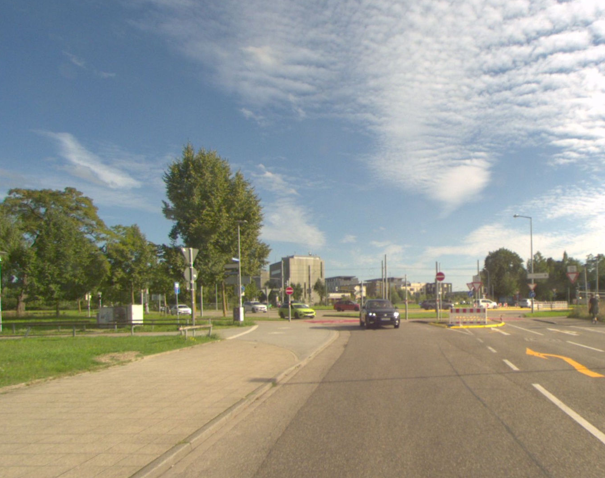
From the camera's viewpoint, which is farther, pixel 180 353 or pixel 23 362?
pixel 180 353

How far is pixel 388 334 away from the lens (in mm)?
18400

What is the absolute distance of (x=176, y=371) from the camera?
10302 millimetres

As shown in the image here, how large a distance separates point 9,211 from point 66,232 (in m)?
9.57

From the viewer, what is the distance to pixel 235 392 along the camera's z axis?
7.62 metres

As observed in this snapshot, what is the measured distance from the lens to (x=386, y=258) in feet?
215

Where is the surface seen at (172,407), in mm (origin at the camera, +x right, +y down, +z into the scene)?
(-1953, 2675, 6715)

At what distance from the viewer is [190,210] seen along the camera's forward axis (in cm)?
2868

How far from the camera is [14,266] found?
142 feet

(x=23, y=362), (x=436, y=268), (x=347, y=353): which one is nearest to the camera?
(x=23, y=362)

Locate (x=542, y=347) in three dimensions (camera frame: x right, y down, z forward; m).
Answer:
(7.82, 3.42, 11.59)

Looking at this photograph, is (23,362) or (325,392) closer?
(325,392)

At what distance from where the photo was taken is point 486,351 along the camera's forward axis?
11145 mm

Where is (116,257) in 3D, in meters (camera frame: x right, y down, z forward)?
(-20.62, 2.67, 54.48)

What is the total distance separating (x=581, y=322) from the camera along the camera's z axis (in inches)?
860

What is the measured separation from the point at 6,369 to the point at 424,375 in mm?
8982

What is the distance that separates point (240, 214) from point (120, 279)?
30.2 m

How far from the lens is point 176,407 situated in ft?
22.1

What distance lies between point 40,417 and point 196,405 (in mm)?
2004

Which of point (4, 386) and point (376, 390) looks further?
point (4, 386)

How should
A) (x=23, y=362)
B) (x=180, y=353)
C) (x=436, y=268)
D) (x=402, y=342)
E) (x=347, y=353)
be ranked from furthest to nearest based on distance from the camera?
(x=436, y=268)
(x=402, y=342)
(x=180, y=353)
(x=347, y=353)
(x=23, y=362)

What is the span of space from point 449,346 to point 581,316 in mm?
18843

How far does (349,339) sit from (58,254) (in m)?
32.9
